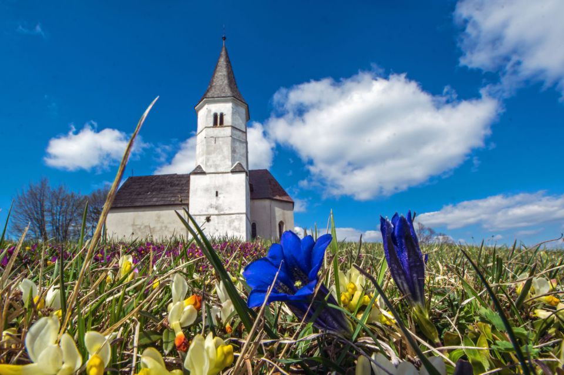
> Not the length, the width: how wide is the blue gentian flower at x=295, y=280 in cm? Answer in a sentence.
Measured across, the blue gentian flower at x=295, y=280 comes to 5.4cm.
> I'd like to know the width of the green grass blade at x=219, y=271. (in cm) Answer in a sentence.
The green grass blade at x=219, y=271 is roughly 0.5cm across.
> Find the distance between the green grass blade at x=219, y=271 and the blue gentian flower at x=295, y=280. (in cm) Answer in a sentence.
Measured point to point, the green grass blade at x=219, y=271 and the blue gentian flower at x=295, y=280 are 4.0cm apart.
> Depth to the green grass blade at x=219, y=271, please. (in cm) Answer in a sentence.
Looking through the camera, the green grass blade at x=219, y=271 is about 18.7cm away.
